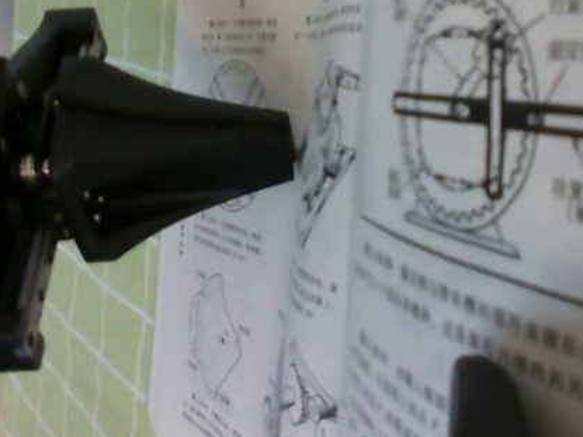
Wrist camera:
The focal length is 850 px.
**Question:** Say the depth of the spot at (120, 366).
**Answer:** around 442 mm

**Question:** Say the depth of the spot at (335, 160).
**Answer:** around 245 mm

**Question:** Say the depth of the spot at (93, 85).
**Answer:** around 259 mm

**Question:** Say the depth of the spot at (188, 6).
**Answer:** around 347 mm

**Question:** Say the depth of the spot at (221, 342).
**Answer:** around 339 mm

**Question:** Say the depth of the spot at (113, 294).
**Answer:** around 443 mm

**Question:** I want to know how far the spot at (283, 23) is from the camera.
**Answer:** around 285 mm

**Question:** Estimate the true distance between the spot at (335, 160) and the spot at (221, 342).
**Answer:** around 121 mm

